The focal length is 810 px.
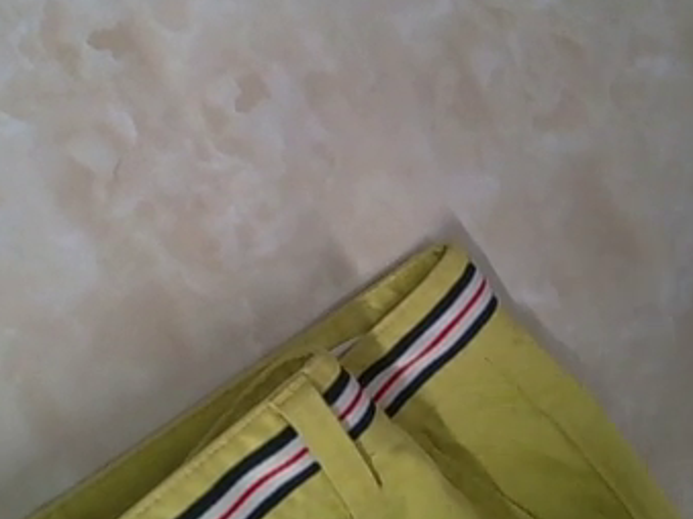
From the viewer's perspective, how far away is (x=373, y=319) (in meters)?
0.291

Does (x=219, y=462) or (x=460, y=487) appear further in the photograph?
(x=460, y=487)

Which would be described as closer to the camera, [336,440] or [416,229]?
[336,440]

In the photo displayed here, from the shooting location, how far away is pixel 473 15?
0.299m

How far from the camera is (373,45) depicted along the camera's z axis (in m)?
0.287

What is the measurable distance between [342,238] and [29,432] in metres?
0.124

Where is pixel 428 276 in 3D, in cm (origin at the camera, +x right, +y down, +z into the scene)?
(2.9, 0.6, 28.9)

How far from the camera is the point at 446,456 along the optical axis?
0.290 meters

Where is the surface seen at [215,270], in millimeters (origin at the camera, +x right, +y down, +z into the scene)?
(-45, 4, 275)

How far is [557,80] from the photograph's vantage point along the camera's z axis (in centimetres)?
31.3

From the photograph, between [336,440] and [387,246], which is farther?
[387,246]

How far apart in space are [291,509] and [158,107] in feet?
0.446

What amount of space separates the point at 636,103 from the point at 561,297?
0.275ft

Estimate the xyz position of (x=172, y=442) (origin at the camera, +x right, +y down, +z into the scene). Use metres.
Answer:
(-0.058, 0.061, 0.266)

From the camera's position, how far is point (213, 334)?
27.6cm

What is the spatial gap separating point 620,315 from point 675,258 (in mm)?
35

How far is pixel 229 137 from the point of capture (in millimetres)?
273

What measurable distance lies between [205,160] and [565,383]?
15.9 cm

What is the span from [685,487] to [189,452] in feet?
0.716

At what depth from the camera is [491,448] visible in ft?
0.983

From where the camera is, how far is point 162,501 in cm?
22.4
